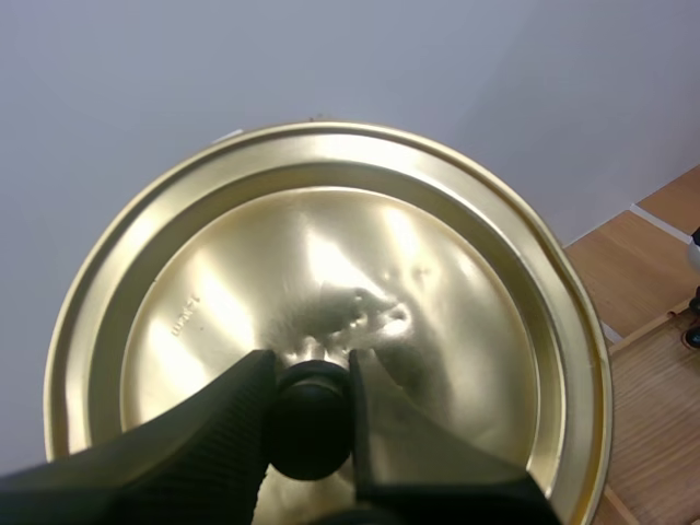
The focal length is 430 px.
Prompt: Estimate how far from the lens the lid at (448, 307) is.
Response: The camera is 14.5 cm from the lid at (448, 307).

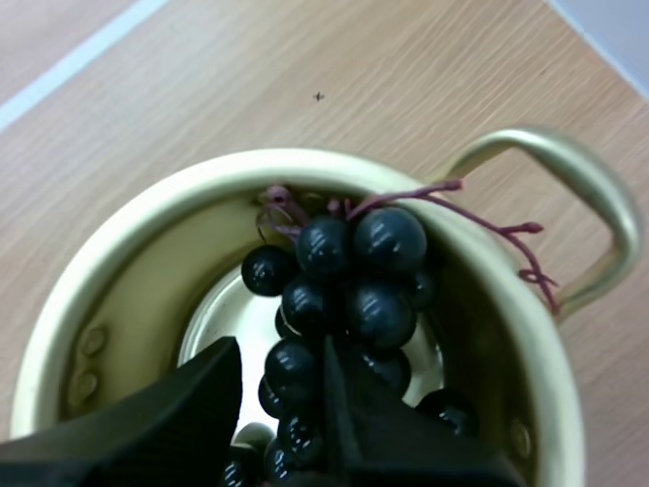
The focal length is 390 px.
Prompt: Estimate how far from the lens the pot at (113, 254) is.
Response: The camera is 12.4 cm from the pot at (113, 254).

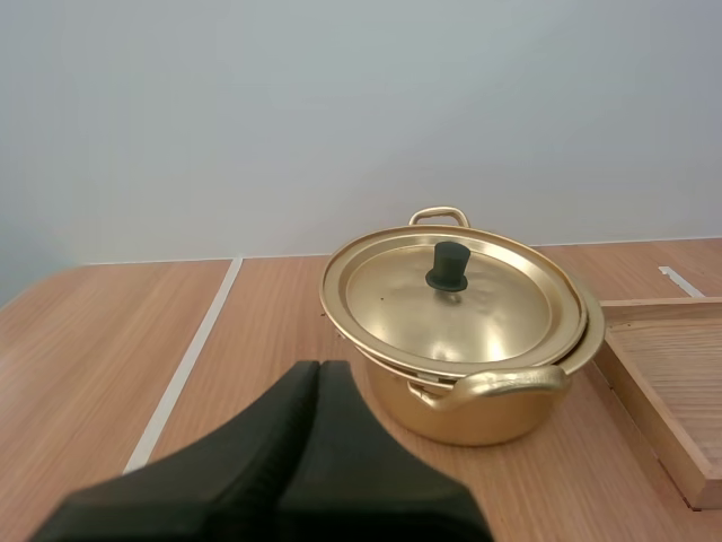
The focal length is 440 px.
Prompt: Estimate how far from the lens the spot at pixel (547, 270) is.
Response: The camera is 31.1 cm from the spot at pixel (547, 270).

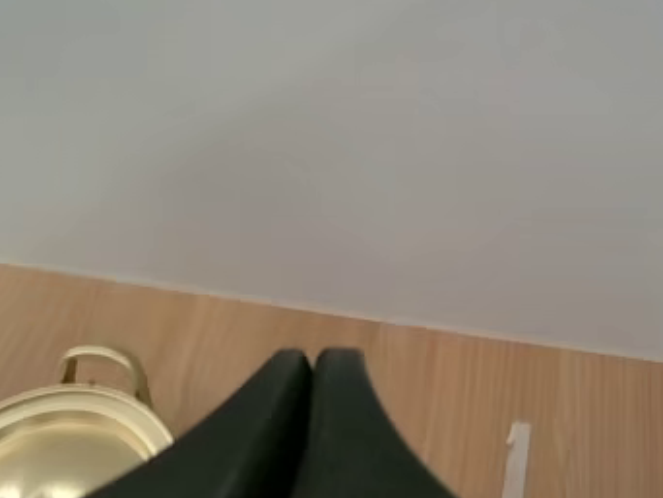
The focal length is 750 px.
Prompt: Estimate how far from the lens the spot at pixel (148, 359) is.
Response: The camera is 55.7 cm from the spot at pixel (148, 359).

